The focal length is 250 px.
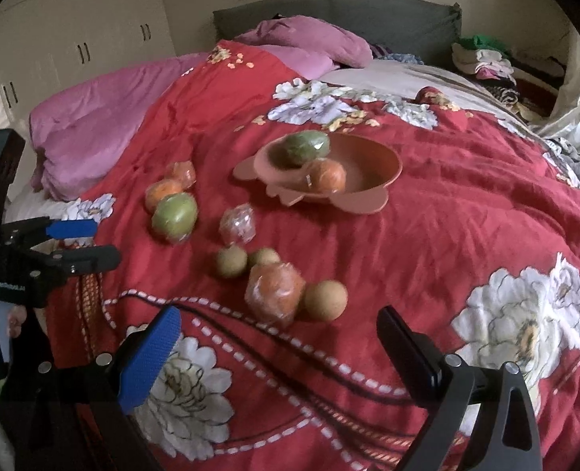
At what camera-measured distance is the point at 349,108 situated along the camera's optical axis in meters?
0.388

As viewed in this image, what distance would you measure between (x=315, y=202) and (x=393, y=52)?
189.2 cm

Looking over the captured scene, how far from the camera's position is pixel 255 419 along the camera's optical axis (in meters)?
0.101

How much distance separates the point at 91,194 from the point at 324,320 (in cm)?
38.0

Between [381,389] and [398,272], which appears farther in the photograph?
[398,272]

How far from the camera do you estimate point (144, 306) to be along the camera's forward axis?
0.156 m

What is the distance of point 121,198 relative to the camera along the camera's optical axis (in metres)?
0.256

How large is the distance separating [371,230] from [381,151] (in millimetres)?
116

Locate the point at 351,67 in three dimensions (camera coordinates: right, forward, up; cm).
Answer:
(28.7, 89.7, 76.2)

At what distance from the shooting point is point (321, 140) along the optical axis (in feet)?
0.828

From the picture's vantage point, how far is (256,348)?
0.135 m

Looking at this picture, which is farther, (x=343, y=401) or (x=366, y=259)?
(x=366, y=259)

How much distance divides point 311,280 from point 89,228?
0.226 meters

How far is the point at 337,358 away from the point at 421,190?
0.171 m

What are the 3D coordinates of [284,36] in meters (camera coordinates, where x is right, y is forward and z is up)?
(-0.010, 0.678, 0.731)

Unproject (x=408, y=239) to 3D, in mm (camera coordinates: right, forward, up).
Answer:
(86, 163, -3)

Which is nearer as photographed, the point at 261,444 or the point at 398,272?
the point at 261,444

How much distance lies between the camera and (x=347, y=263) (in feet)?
0.542

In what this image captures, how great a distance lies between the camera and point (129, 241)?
0.199 m

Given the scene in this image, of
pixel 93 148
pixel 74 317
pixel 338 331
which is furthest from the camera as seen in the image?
pixel 93 148

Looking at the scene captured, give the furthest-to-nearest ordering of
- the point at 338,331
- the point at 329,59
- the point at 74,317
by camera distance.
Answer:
the point at 329,59, the point at 74,317, the point at 338,331

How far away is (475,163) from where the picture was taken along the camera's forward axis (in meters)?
0.228

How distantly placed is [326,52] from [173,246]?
0.958m
